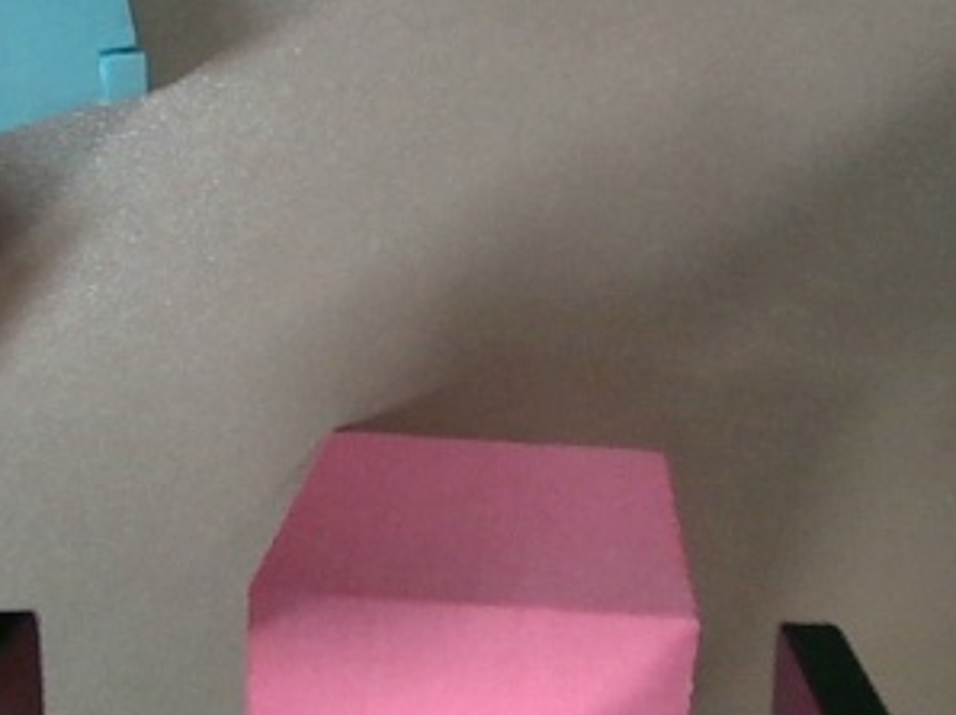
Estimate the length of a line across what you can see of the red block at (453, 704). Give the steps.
True size ≈ 5.9 cm
Endpoints: (248, 701), (688, 708)
Apparent size = sqrt((688 - 248)^2 + (708 - 701)^2) = 440 px
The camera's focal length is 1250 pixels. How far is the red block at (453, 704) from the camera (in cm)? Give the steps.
Distance from the camera = focal length * true size / apparent size = 1250 * 5.9 / 440 = 16.8 cm
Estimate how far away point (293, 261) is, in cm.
21.6
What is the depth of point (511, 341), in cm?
21.6
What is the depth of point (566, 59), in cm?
20.6
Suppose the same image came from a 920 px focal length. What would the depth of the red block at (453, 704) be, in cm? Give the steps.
Distance from the camera = focal length * true size / apparent size = 920 * 5.9 / 440 = 12.3 cm
